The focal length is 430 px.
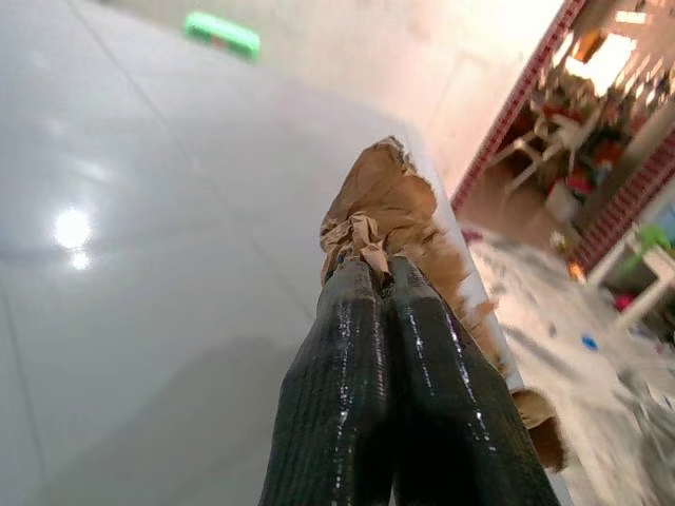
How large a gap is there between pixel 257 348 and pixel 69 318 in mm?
72

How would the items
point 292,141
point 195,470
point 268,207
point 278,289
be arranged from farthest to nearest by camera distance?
point 292,141, point 268,207, point 278,289, point 195,470

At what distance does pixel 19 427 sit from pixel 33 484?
0.060 feet

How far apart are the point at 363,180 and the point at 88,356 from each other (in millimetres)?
114

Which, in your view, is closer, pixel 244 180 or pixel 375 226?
pixel 375 226

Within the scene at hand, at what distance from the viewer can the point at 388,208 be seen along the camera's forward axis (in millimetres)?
139

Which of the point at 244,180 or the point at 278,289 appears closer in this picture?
the point at 278,289

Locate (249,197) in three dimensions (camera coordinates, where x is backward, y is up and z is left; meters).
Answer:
(-0.281, 0.033, 0.058)

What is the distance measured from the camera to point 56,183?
0.221 m

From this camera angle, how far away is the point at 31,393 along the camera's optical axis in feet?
0.436

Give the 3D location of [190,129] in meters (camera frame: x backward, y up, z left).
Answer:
(-0.337, 0.094, 0.116)

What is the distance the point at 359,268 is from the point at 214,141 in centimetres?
27.5

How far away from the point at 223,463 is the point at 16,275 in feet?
0.364

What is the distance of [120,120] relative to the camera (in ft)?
1.002

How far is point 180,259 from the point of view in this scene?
208 millimetres

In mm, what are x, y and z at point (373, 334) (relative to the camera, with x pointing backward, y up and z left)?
(-66, -13, -6)

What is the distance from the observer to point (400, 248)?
13.7 centimetres

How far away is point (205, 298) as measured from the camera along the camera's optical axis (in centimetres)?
19.2

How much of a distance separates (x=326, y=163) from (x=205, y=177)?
13.1cm

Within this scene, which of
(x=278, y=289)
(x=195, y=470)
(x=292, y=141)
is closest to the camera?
(x=195, y=470)

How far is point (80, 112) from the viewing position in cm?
29.6

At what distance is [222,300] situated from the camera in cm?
19.5

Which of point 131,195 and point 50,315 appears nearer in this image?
point 50,315
